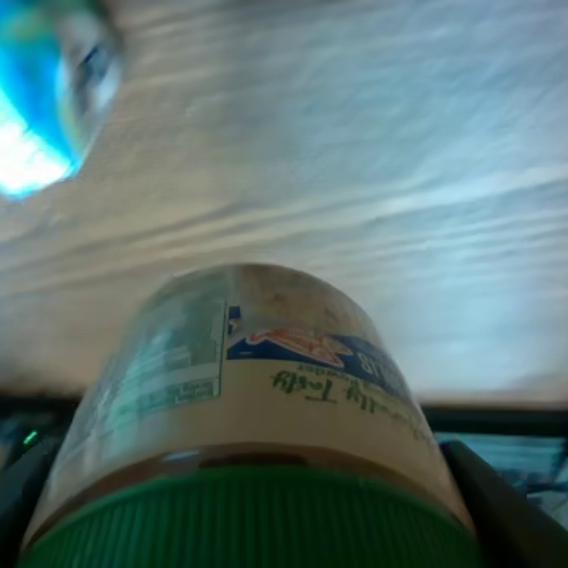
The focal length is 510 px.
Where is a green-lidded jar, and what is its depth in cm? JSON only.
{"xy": [248, 458], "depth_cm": 6.4}
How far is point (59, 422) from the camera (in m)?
0.430
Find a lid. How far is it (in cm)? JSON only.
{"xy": [248, 515], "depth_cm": 5.9}
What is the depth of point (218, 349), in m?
0.082
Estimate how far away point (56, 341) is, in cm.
34.7
